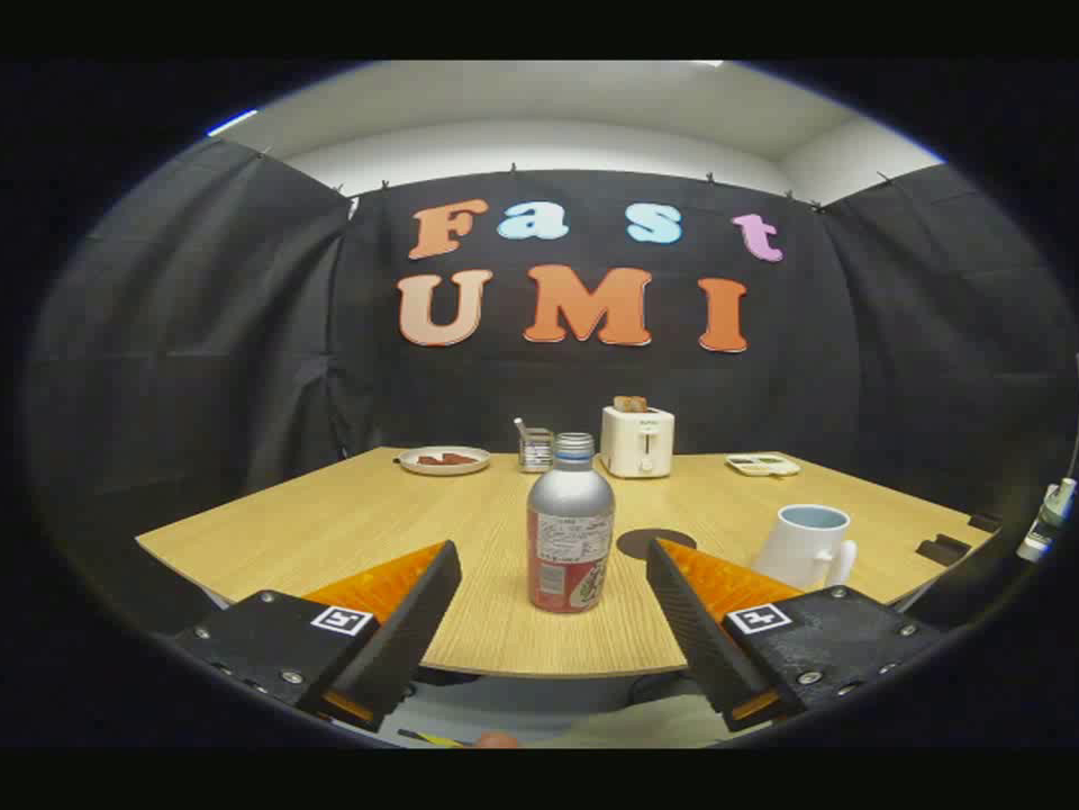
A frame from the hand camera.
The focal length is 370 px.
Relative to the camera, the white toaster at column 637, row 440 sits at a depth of 649 mm.
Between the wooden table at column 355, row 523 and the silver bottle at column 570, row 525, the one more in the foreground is the silver bottle.
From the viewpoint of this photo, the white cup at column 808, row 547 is 223 mm away.
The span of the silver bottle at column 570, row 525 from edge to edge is 58 mm.
